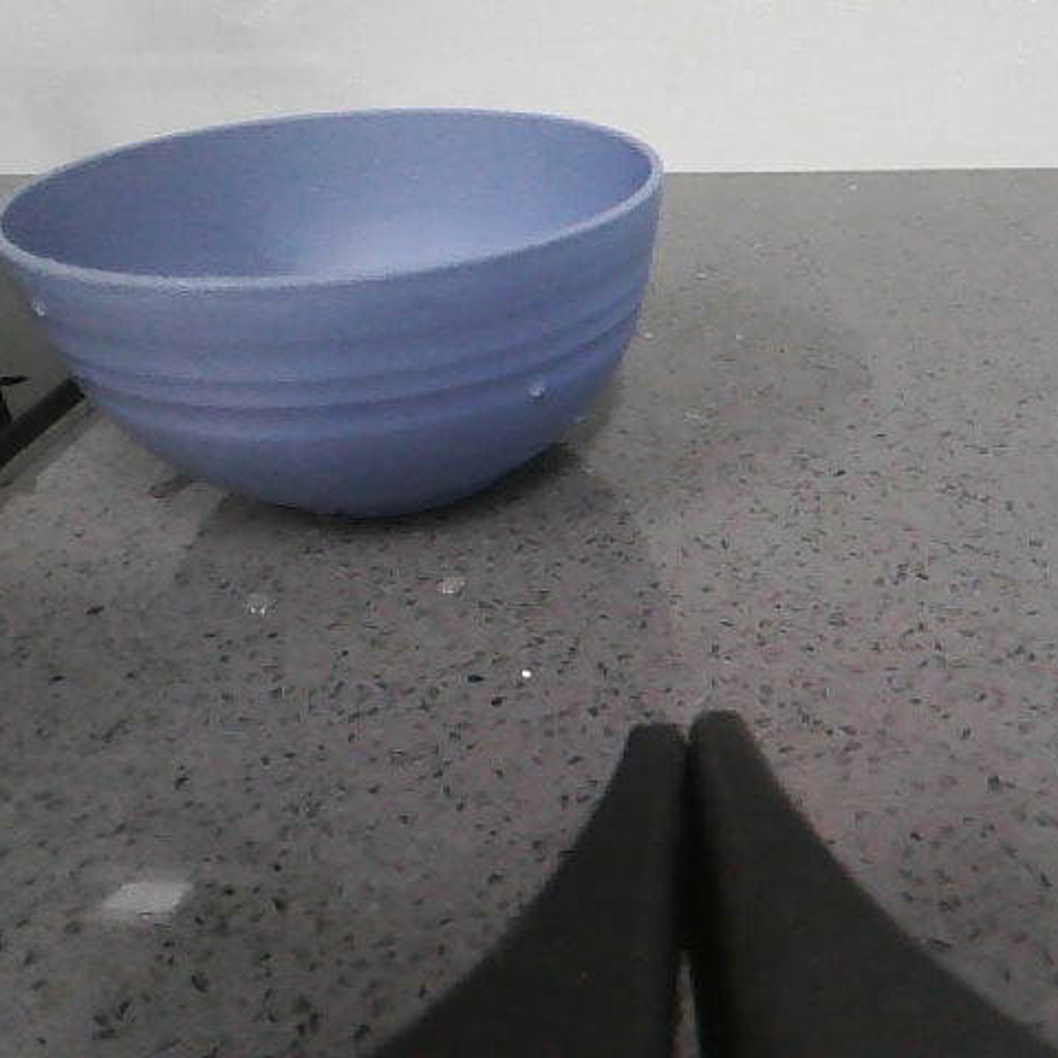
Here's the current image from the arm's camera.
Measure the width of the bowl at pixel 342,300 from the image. Roughly 12.1 centimeters
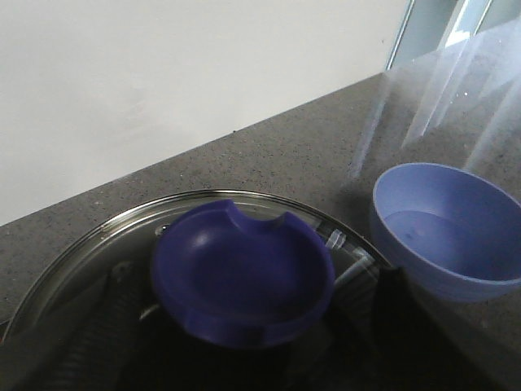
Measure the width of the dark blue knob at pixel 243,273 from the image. Roughly 6.0 centimeters
